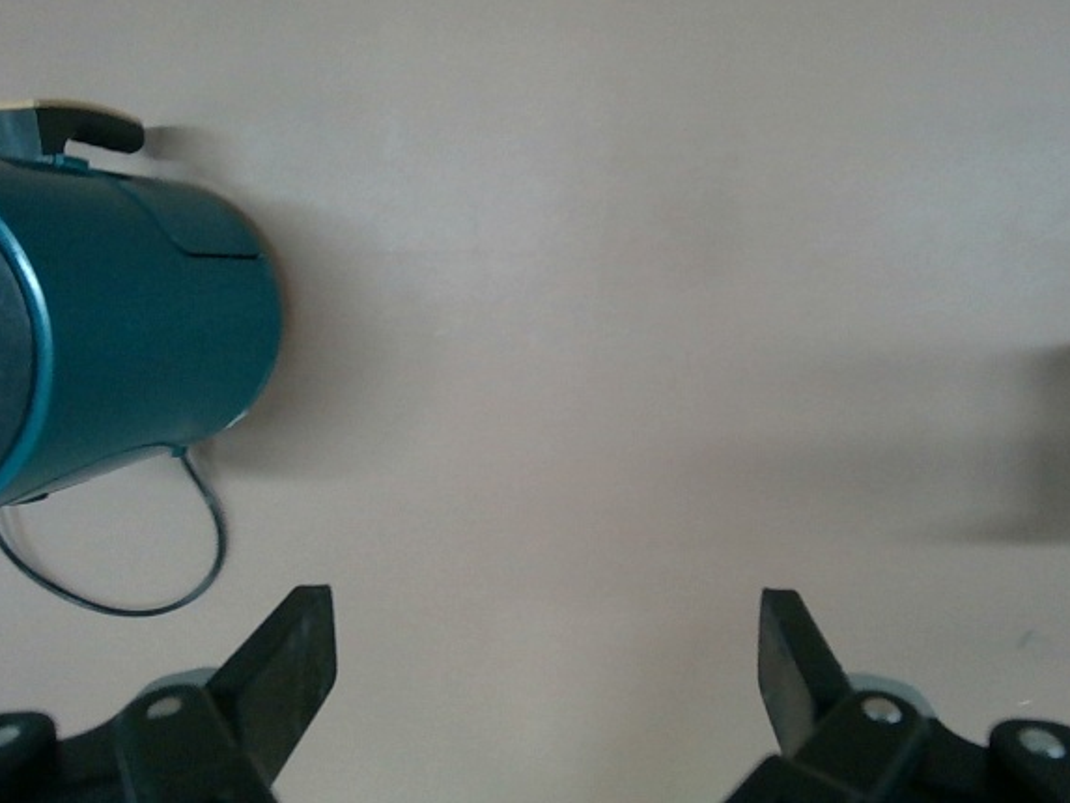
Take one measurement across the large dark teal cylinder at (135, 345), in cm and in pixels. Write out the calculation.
Actual span ≈ 20.5 cm
Opposite edges: (135, 178), (135, 458)
Span in pixels = 458 - 178 = 280 px
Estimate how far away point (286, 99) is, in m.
0.61
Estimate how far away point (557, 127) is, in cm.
59.5
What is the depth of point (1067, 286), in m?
0.58
